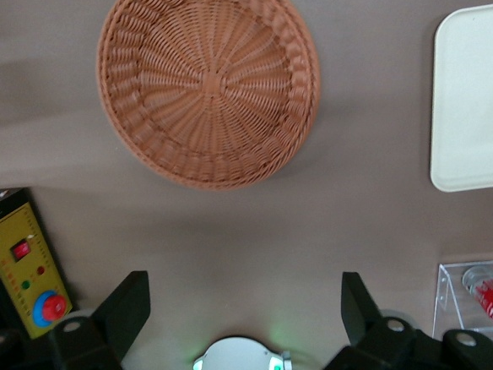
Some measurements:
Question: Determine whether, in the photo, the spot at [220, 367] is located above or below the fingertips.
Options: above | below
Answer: below

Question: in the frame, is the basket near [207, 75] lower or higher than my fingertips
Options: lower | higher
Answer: higher

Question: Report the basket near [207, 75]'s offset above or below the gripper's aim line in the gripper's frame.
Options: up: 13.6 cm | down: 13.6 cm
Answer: up: 13.6 cm

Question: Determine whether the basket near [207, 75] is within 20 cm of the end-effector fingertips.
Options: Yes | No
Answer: No

